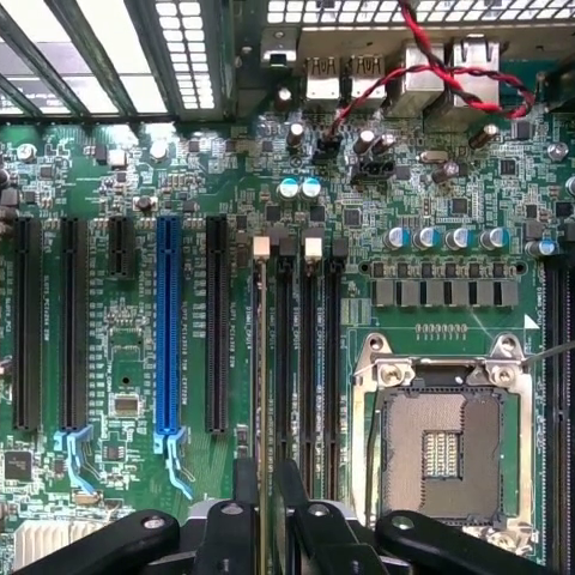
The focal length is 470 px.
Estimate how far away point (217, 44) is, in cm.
14.3
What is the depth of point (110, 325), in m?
0.205
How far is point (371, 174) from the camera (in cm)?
19.4
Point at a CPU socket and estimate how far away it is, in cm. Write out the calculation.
Location: (440, 443)
Edge pixels: (352, 441), (532, 444)
Span in the image = √((532 - 352)² + (444 - 441)²) = 180 px
Actual span ≈ 7.6 cm
Distance = focal length · actual span / span in the image = 470 · 7.6 / 180 = 19.8 cm
